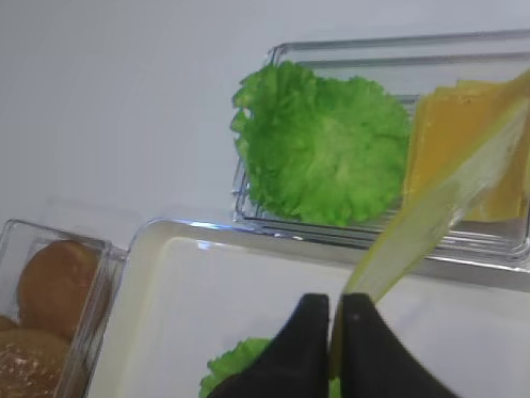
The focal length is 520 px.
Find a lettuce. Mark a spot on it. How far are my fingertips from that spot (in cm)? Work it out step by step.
Where the fingertips would meet: at (335, 332), depth ~ 12.2 cm
Lettuce: at (321, 143), depth ~ 38.1 cm
Forward = object depth - fingertip depth = 38.1 - 12.2 = 25.9 cm
Right of the fingertips ~ -1.2 cm
Down from the fingertips ~ -8.6 cm
Straight-line distance = sqrt(forward**2 + right**2 + down**2) = sqrt(25.9**2 + (-1.2)**2 + (-8.6)**2) = 27.3 cm
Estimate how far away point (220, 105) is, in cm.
47.9
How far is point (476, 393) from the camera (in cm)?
32.7
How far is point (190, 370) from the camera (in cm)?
41.7
